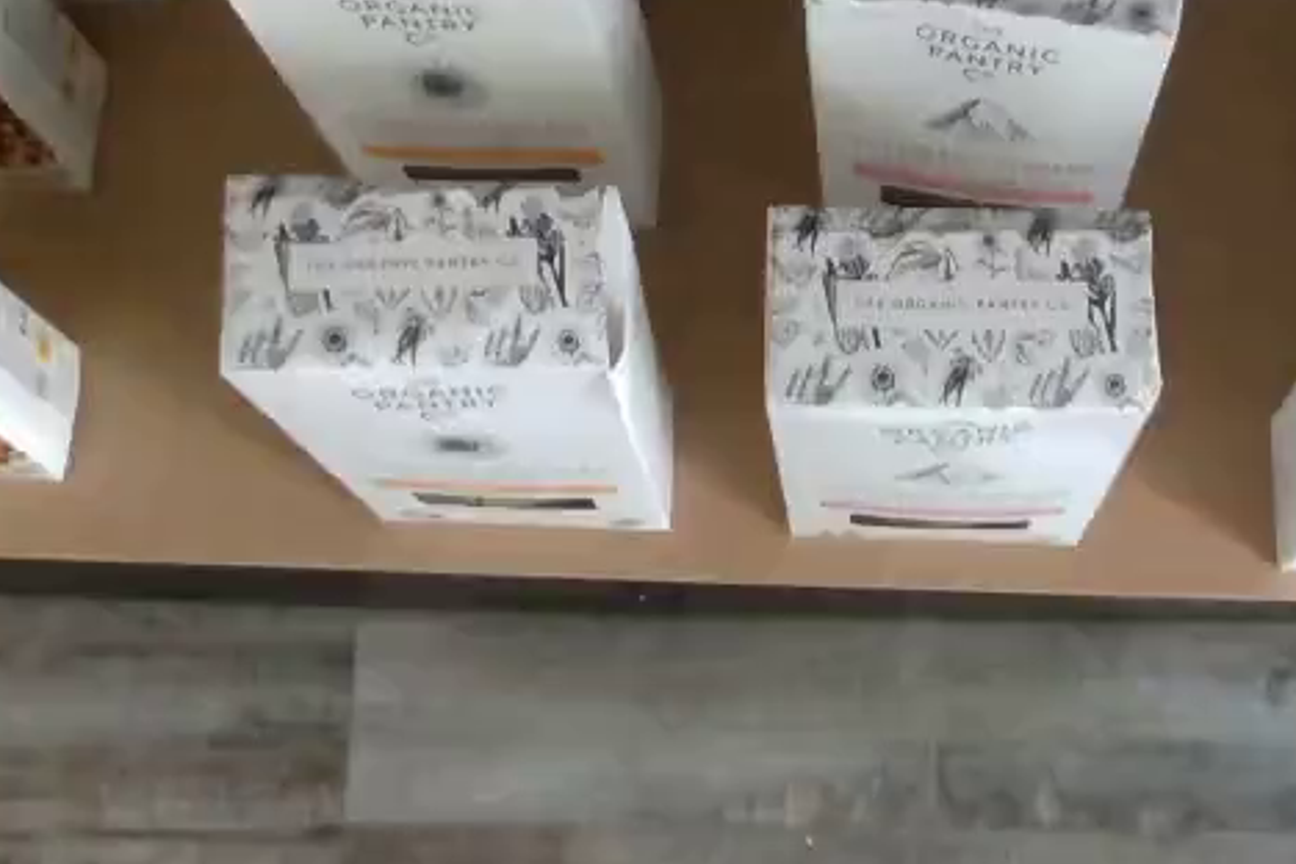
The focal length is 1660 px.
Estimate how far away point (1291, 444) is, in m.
0.657
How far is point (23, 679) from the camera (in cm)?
75.4
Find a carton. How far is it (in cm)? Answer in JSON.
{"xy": [959, 95], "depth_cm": 58.4}
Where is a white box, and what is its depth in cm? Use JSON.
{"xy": [450, 344], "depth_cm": 51.3}
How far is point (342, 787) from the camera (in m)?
0.745
